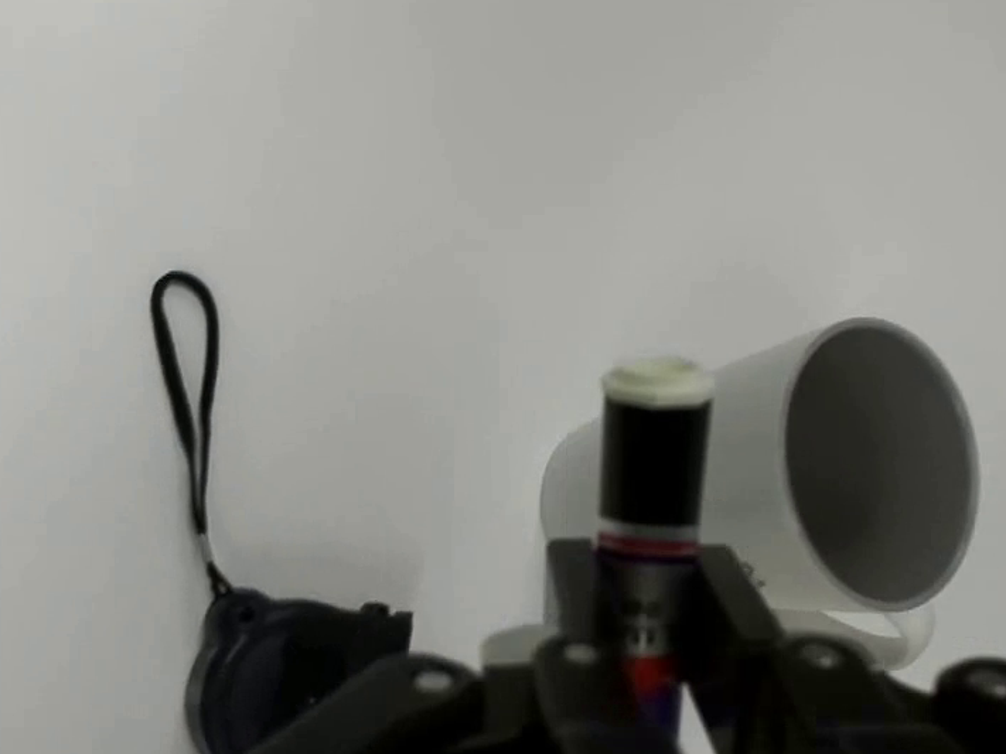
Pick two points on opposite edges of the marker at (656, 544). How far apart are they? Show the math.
Real size: about 1.5 cm
Opposite edges: (596, 542), (697, 547)
Size in the image = sqrt((697 - 596)^2 + (547 - 542)^2) = 101 px
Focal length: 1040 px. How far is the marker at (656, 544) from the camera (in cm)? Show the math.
Distance = focal length * real size / size in the image = 1040 * 1.5 / 101 = 15.4 cm
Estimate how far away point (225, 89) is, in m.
0.349
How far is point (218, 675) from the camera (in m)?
0.302
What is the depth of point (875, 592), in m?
0.299
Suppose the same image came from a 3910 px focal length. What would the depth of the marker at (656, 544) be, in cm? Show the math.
Distance = focal length * real size / size in the image = 3910 * 1.5 / 101 = 58.1 cm
